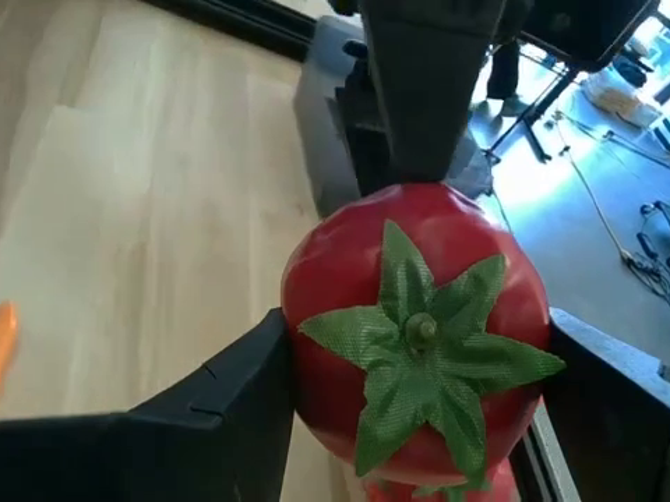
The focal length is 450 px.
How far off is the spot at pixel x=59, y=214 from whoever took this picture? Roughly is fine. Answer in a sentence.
It's 11 in away.
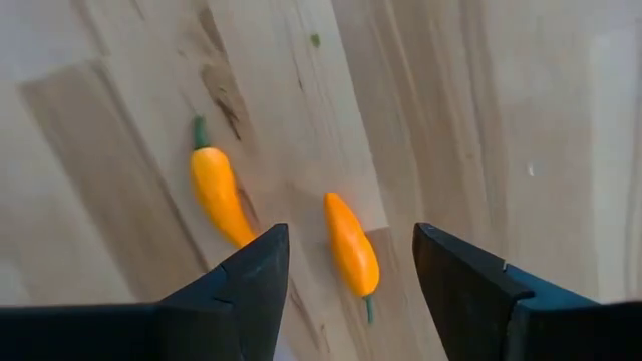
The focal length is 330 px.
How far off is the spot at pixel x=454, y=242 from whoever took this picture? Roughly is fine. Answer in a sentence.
It's 4 in away.
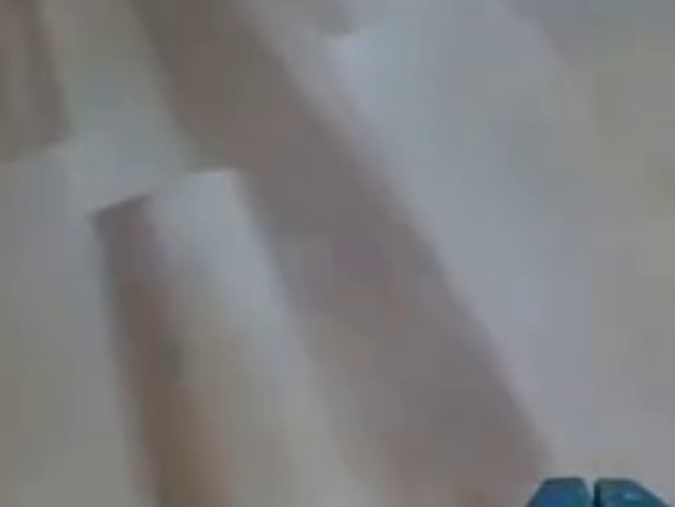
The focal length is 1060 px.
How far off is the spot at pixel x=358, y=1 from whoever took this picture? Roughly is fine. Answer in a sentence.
It's 15 in away.
